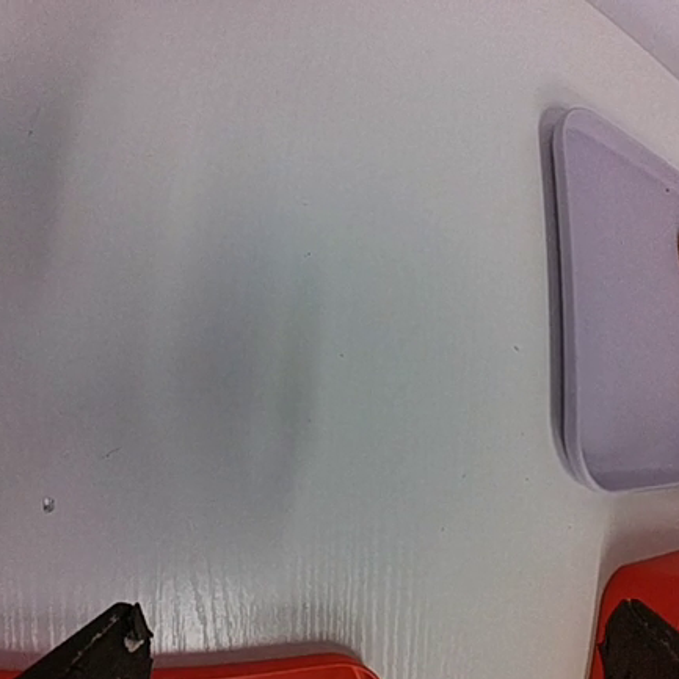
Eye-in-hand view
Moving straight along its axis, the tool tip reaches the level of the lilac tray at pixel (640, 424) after 0.184 m.
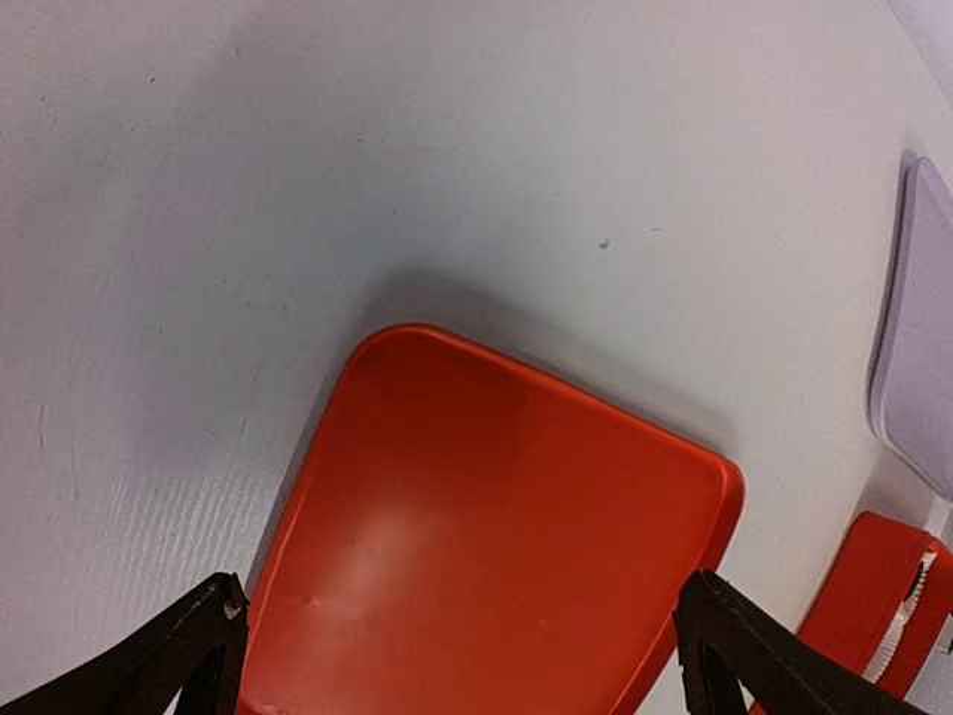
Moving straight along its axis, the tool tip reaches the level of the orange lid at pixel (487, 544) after 0.069 m.
